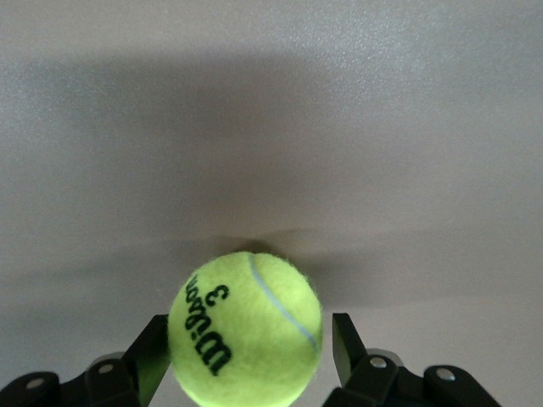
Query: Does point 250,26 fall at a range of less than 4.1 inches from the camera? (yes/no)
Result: no
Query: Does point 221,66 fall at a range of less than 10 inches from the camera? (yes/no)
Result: yes
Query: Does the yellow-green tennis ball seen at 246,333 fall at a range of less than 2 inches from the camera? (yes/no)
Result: no
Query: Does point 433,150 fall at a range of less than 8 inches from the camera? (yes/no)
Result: yes
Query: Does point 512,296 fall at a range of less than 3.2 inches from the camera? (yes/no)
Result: no
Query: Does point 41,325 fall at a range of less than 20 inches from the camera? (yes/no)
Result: yes
